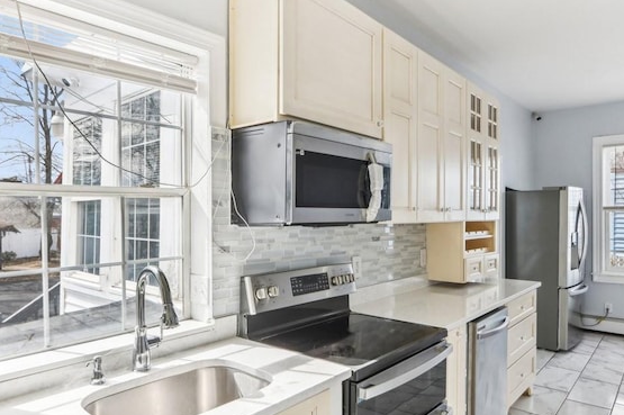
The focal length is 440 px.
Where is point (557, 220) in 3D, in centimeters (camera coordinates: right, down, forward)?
(246, 14, 432)

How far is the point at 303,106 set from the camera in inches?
65.6

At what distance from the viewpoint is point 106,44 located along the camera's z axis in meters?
1.56

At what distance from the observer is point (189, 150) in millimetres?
1821

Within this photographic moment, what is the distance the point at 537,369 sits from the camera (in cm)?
378

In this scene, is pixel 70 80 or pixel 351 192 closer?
pixel 70 80

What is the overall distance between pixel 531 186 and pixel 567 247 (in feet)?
3.98

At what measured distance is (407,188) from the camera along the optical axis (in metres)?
2.29

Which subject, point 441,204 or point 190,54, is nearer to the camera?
point 190,54

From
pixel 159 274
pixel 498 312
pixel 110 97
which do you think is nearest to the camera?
pixel 159 274

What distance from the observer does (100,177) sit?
63.2 inches

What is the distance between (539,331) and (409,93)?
3.32 meters

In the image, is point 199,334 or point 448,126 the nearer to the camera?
point 199,334

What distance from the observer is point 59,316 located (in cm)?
148

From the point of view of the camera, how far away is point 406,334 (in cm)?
186

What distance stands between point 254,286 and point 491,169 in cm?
224

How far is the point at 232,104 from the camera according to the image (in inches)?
70.6

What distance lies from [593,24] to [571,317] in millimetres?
2862

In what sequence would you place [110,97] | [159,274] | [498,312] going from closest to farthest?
[159,274] < [110,97] < [498,312]

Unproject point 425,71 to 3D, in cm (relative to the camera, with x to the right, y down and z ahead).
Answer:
(64, -76, 244)

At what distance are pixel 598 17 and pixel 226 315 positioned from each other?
292cm

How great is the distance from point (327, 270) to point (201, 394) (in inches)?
34.8

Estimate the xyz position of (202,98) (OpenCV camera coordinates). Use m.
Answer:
(-0.43, -0.43, 1.76)
